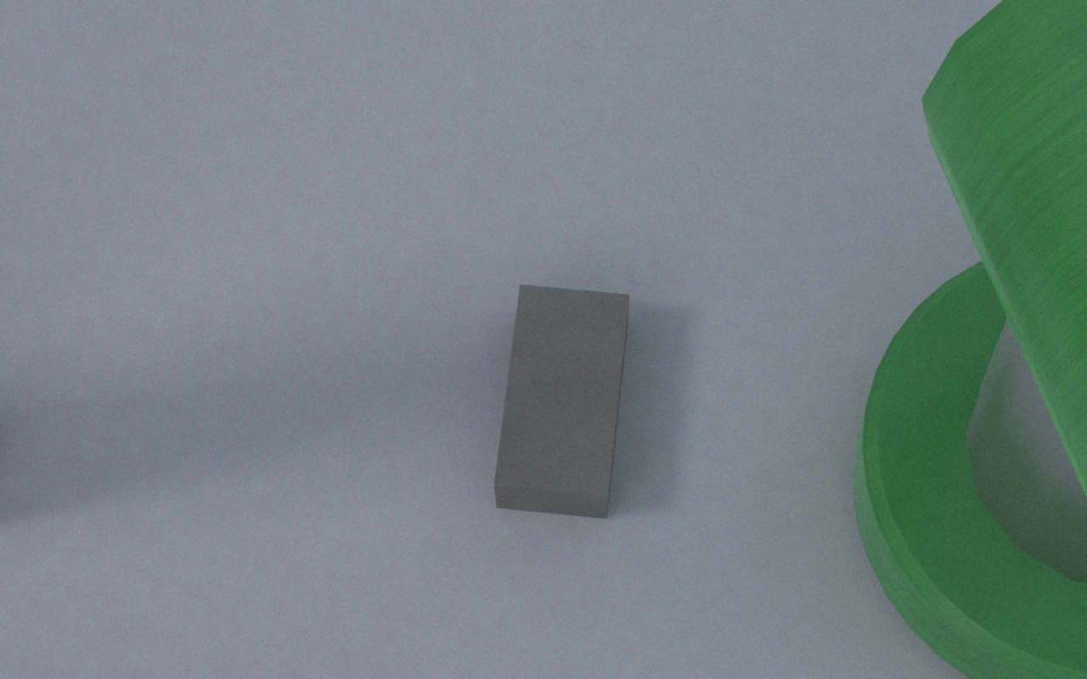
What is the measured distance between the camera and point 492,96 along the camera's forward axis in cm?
73.8

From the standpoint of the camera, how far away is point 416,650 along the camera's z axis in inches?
25.92

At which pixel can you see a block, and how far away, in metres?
(562,401), 0.670 metres

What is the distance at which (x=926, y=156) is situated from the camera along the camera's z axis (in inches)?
28.53

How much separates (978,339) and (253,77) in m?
0.255

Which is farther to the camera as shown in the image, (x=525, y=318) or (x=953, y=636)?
(x=525, y=318)

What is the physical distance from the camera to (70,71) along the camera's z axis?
29.32 inches

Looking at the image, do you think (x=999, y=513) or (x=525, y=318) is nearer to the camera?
(x=999, y=513)

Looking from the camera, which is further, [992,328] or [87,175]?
[87,175]

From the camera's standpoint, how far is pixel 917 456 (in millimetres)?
643

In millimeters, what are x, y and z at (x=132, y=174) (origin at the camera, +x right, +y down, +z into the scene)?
(-134, -54, 728)

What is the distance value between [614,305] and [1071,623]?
0.542 feet

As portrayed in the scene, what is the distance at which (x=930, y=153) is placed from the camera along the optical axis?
725 millimetres

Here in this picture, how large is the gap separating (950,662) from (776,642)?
1.99 inches

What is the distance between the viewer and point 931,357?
656 mm

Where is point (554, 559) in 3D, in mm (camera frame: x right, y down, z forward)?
(3, 66, 669)

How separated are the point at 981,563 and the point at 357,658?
0.183 m

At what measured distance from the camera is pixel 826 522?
67.3cm
